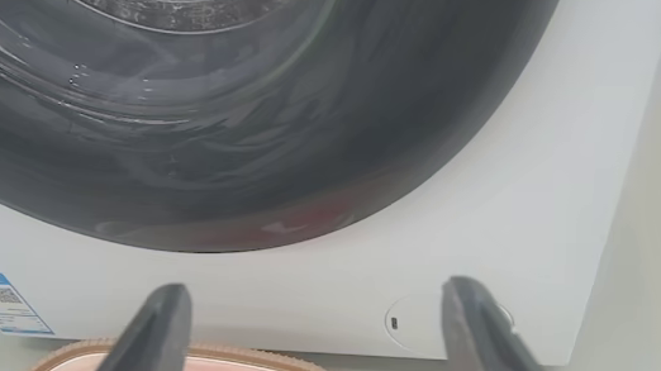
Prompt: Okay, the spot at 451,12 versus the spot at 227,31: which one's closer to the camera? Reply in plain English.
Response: The spot at 451,12 is the nearer one.

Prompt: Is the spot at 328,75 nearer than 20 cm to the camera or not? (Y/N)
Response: N

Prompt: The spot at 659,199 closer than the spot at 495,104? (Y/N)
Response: N

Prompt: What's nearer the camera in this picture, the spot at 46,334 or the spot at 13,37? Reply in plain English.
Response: The spot at 13,37 is closest.

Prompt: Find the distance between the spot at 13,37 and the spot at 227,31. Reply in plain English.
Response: Roughly 13.8 cm in a straight line.

